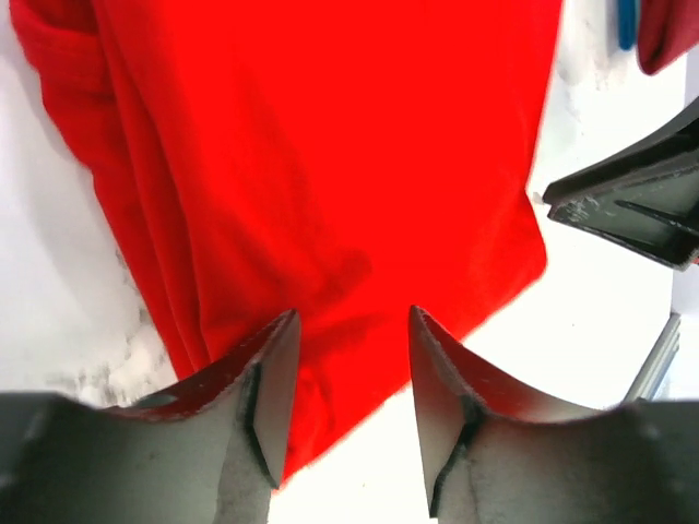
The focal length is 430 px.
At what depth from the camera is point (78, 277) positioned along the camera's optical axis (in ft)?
0.439

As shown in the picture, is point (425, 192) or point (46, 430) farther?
point (425, 192)

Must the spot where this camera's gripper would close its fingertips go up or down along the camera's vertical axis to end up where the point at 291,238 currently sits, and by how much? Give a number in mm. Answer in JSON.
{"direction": "up", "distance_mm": 28}

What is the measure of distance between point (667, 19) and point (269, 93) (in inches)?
14.31

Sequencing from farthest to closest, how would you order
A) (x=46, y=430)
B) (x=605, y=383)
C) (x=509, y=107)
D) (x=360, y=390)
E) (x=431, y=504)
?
1. (x=605, y=383)
2. (x=509, y=107)
3. (x=360, y=390)
4. (x=431, y=504)
5. (x=46, y=430)

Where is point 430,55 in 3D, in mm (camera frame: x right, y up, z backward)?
(34, 94, -191)

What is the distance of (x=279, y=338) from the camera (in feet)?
0.371

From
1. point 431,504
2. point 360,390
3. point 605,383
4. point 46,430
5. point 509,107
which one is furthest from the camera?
point 605,383

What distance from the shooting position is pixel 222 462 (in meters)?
0.068

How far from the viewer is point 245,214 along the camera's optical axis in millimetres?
140

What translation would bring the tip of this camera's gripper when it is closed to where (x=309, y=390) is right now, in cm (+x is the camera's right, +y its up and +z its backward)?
(-1.6, -3.1, -1.8)

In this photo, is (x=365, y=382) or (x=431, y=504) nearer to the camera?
(x=431, y=504)

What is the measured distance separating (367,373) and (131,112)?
5.14 inches

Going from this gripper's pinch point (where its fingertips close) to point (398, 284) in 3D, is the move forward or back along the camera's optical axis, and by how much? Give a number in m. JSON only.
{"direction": "forward", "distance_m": 0.045}

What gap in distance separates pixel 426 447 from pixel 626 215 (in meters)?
0.213

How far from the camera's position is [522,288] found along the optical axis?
0.274 meters

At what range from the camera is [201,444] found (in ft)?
0.192

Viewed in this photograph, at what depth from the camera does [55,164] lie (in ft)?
0.411

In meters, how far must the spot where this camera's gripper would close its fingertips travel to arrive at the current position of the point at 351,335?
0.031

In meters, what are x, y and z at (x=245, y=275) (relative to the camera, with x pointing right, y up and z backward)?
(-0.037, -0.004, -0.143)

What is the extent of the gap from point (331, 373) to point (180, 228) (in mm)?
82

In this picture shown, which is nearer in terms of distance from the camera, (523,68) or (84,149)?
(84,149)

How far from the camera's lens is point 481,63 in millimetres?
217

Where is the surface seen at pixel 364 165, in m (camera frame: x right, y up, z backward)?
(0.003, 0.040, -0.175)

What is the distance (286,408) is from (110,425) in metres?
0.088

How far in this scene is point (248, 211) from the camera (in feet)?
0.464

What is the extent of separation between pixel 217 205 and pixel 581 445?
118 millimetres
